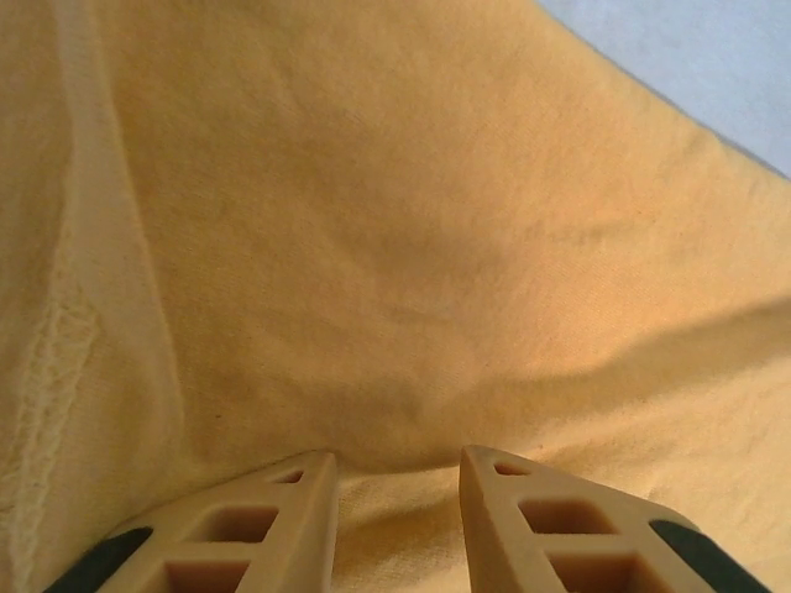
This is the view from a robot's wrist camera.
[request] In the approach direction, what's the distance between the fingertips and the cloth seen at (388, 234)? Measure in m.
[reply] 0.013 metres.
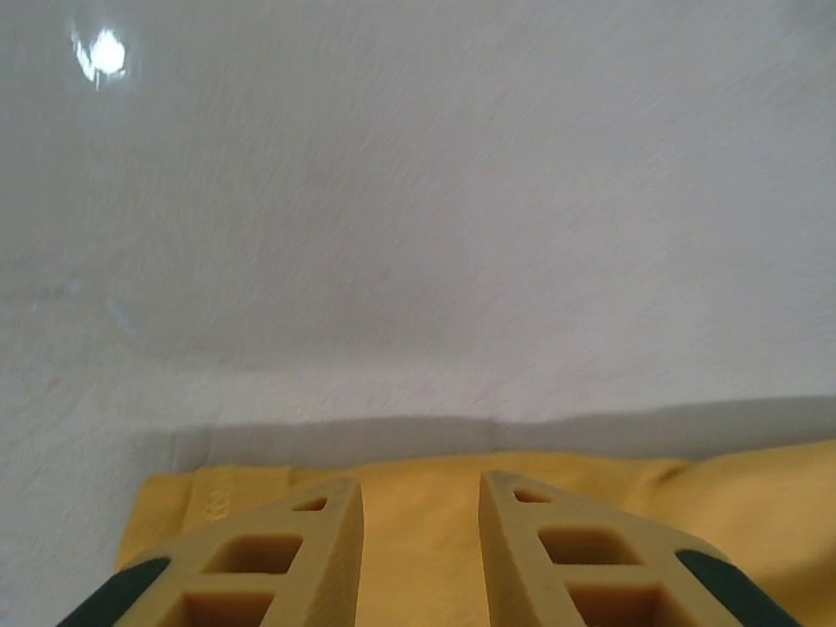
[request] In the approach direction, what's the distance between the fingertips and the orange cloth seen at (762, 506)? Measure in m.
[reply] 0.032 metres.
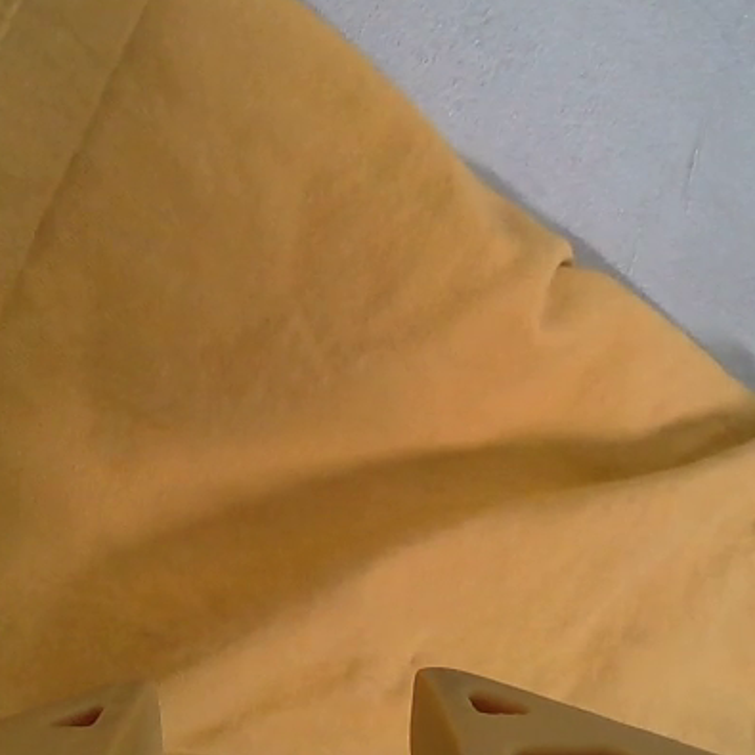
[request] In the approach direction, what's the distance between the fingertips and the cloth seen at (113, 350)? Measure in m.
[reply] 0.038 metres.
